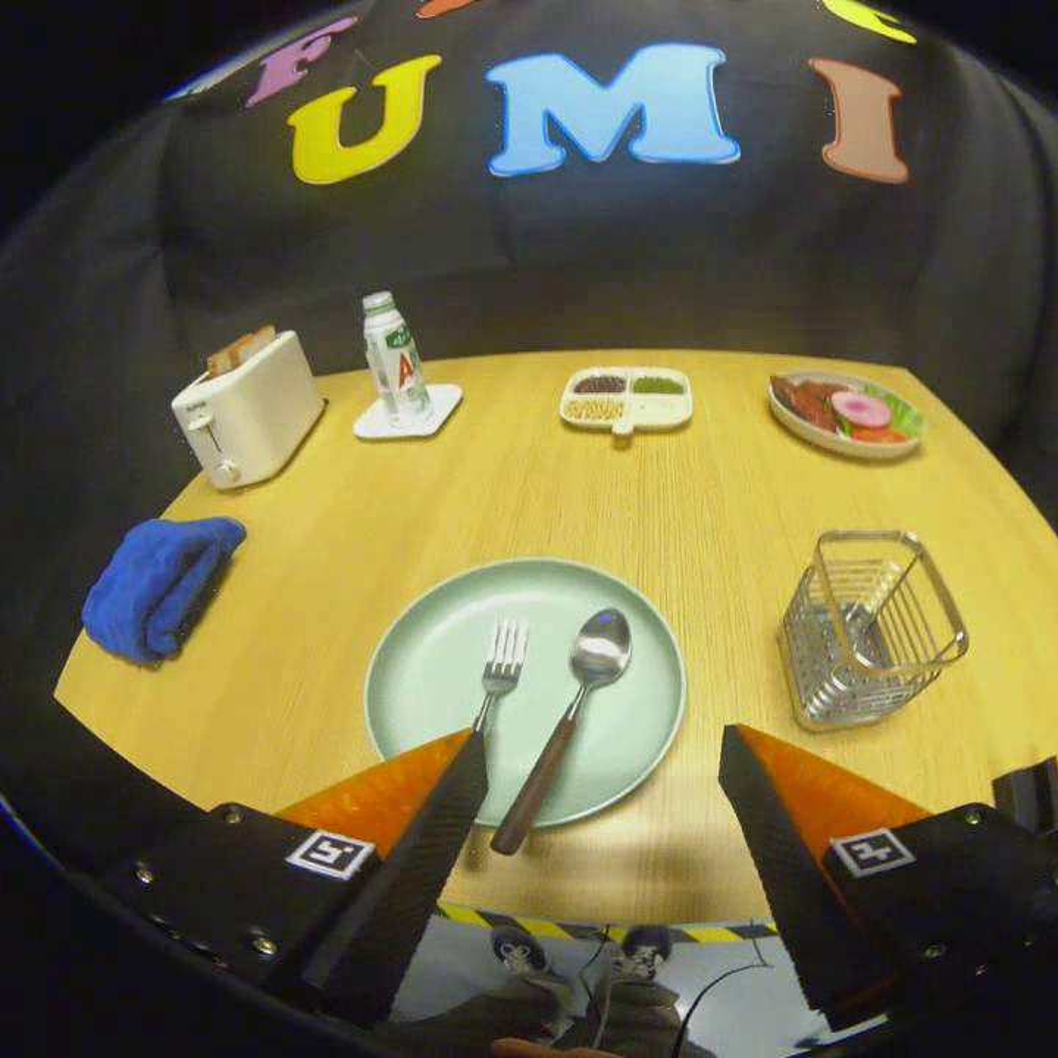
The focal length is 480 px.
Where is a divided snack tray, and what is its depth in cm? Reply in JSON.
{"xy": [625, 398], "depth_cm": 54.5}
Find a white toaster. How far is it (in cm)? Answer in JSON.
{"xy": [252, 409], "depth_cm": 44.6}
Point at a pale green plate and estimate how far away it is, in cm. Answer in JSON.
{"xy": [428, 689], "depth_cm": 28.7}
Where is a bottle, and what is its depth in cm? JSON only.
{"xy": [394, 362], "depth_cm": 49.7}
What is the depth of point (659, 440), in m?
0.500
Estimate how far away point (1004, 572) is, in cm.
31.6
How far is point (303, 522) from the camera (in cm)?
44.5
